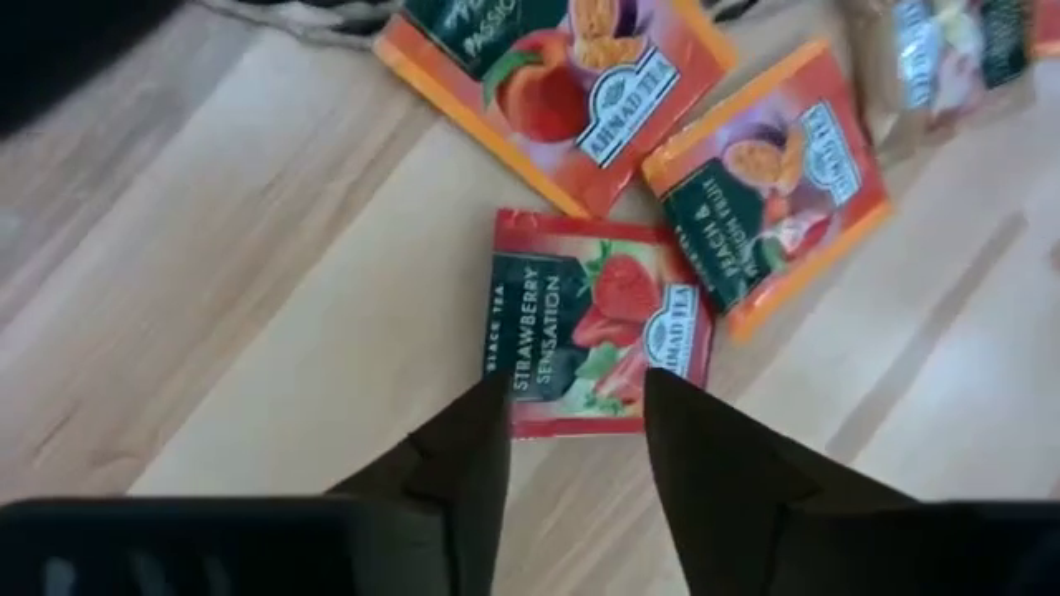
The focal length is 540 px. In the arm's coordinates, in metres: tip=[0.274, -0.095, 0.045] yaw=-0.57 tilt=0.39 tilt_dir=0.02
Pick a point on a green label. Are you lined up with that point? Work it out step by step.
Green label: at (713, 204)
Where the gripper would land: (518, 350)
Error right in the image ≈ 0.060 m
Error up in the image ≈ 0.041 m
Image right, in the arm's axes = (cos(yaw), sin(yaw)) = (cos(-0.57), sin(-0.57)) = (0.842, -0.540)
Image up, in the arm's axes = (-sin(yaw), cos(yaw)) = (0.540, 0.842)
Move = error right × image right + error up × image up = 0.060 × (0.842, -0.540) + 0.041 × (0.540, 0.842) = (0.073, 0.002) m
Target = tip + move = (0.274, -0.095) + (0.073, 0.002) = (0.347, -0.093) m
Length of the move = √(0.073² + 0.002²) = 0.073 m
Lined up (within 0.02 m)? 0.073 ≥ 0.02, so no
